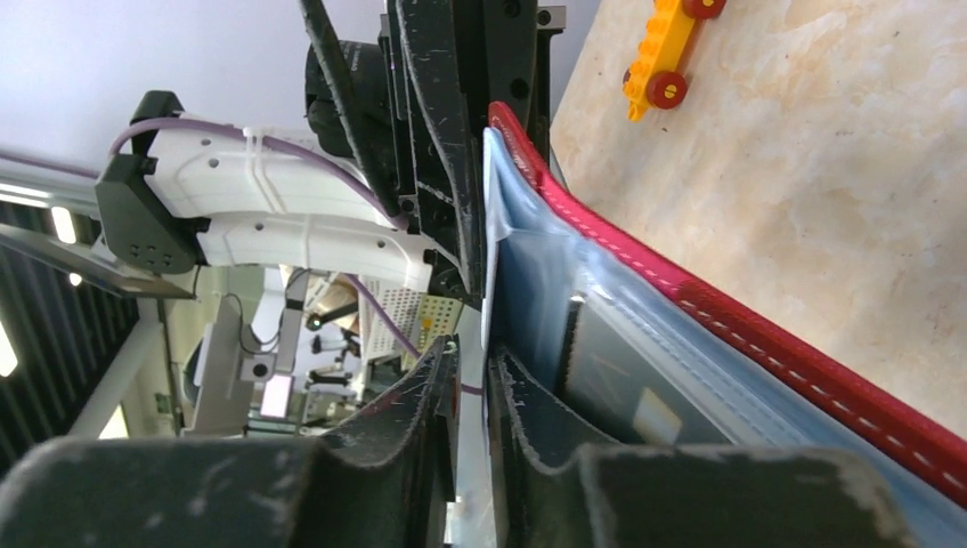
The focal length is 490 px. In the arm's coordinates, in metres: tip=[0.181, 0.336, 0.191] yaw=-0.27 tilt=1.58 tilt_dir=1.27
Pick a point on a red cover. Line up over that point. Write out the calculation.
Red cover: pixel (908, 436)
Where the gripper would land: (900, 428)
Offset right in the picture ≈ 0.082 m
Offset up in the picture ≈ -0.059 m
Picture right, in the arm's axes = (cos(yaw), sin(yaw)) = (cos(-0.27), sin(-0.27)) = (0.964, -0.267)
Picture up, in the arm's axes = (-sin(yaw), cos(yaw)) = (0.267, 0.964)
Move = offset right × picture right + offset up × picture up = 0.082 × (0.964, -0.267) + (-0.059) × (0.267, 0.964) = (0.063, -0.079) m
Goal = tip + move = (0.181, 0.336) + (0.063, -0.079) = (0.244, 0.257) m
Distance to move = √(0.063² + (-0.079)²) = 0.101 m
Lined up already (within 0.02 m)? 0.101 ≥ 0.02, so no
